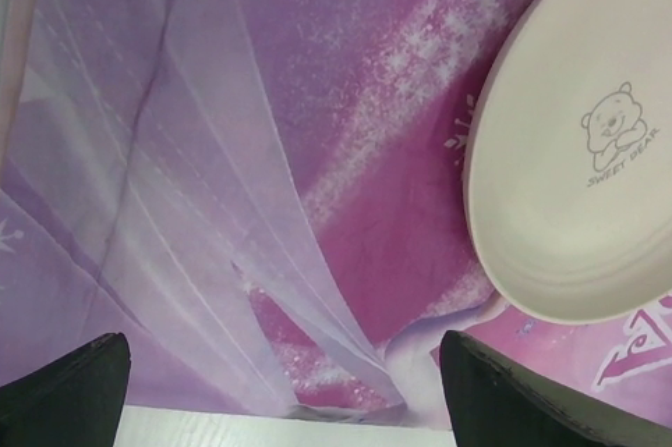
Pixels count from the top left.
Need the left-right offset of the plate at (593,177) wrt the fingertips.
right: 16.1 centimetres
